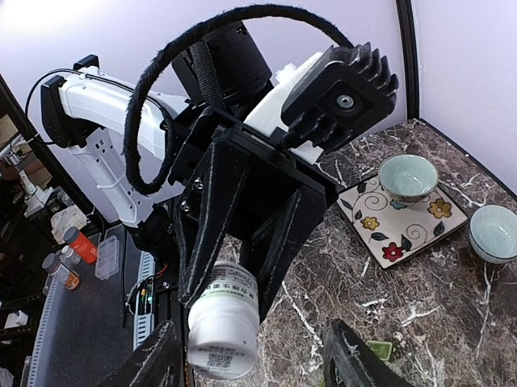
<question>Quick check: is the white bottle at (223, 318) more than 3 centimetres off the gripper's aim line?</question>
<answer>No.</answer>
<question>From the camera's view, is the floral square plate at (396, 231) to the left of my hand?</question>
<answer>No.</answer>
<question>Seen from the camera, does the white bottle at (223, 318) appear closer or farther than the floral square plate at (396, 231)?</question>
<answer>closer</answer>
